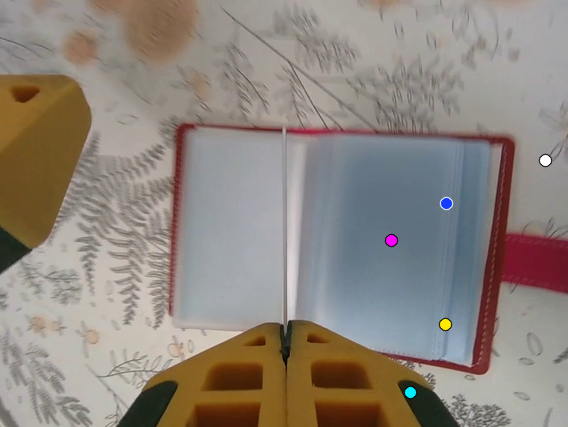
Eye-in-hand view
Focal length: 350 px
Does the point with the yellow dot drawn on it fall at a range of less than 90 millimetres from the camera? no
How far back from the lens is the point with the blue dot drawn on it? 151 millimetres
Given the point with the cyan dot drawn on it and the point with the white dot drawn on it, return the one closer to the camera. the point with the cyan dot drawn on it
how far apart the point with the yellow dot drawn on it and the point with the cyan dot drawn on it 106 millimetres
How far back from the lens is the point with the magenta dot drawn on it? 158 millimetres
